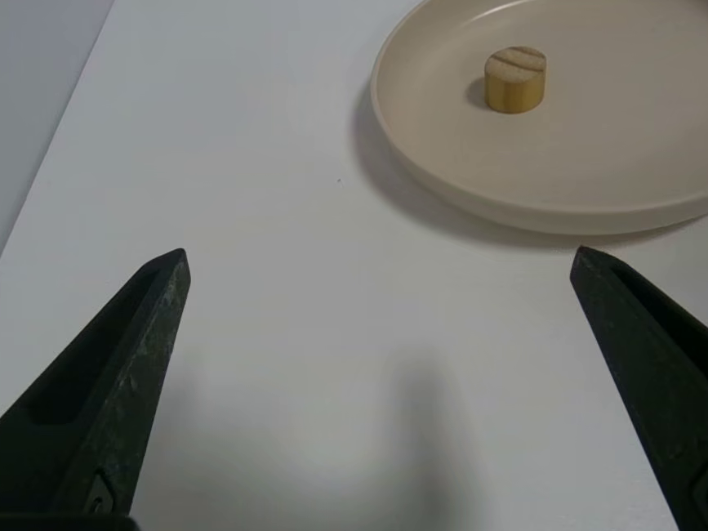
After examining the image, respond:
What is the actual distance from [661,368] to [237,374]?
18.5cm

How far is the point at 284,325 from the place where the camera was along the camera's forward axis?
0.814 ft

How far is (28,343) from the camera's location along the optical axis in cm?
27.1

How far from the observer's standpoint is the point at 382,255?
260mm

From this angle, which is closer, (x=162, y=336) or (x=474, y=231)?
(x=162, y=336)

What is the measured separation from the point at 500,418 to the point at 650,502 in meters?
0.054

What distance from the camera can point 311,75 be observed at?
35.6 cm

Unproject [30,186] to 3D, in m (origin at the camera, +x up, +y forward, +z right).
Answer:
(0.054, 0.349, -0.220)

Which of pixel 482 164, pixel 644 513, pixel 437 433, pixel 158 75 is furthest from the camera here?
pixel 158 75

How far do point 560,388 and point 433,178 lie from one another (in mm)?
103

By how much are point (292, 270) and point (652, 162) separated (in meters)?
0.180

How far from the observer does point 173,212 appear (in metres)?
0.307

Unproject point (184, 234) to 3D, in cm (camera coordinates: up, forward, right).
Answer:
(1.7, 29.5, -9.6)

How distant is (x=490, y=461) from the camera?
0.644ft

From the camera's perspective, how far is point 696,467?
0.081 m

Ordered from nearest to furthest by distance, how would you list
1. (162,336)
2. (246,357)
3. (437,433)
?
(162,336) < (437,433) < (246,357)

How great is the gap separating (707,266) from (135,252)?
0.280 meters

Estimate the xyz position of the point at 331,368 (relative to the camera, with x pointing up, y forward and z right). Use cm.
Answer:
(-4.5, 23.1, -1.0)

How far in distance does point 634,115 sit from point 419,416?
190 mm

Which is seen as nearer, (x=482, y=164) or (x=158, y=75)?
(x=482, y=164)

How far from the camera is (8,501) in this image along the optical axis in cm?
6.0

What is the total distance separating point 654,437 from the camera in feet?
0.302

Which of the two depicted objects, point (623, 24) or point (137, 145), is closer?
point (623, 24)
